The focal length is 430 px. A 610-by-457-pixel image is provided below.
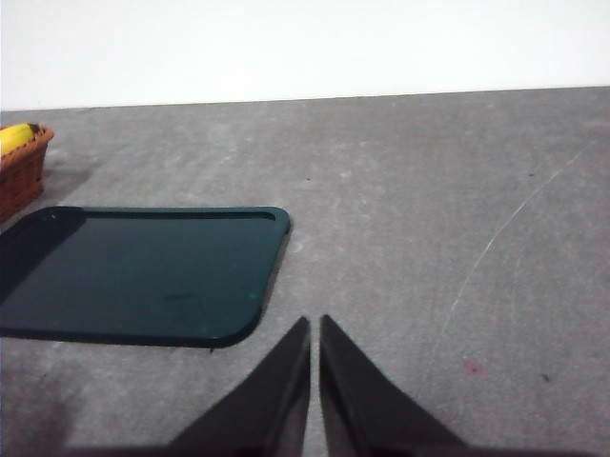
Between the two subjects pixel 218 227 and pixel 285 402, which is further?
pixel 218 227

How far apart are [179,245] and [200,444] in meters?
0.320

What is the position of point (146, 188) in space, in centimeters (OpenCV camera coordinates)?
(-18.5, -4.4, 48.0)

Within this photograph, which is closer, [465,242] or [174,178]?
[465,242]

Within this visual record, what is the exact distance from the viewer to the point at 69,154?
58.6 cm

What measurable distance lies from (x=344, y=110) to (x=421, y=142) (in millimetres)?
165

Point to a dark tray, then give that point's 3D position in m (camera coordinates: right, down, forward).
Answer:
(143,270), at (-0.135, 0.035, 0.344)

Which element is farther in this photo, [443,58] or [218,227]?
[443,58]

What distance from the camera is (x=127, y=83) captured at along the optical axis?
73.6 centimetres

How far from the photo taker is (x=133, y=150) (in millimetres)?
577

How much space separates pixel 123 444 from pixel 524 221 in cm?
33.5

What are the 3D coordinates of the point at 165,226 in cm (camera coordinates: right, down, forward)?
(-13.7, -0.1, 40.0)

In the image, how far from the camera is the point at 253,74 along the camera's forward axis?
2.295ft

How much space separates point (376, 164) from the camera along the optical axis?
0.483 m

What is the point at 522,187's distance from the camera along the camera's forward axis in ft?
1.364

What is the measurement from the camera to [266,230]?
37.8 cm

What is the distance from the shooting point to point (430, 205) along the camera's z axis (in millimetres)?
401

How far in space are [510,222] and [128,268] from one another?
320 millimetres
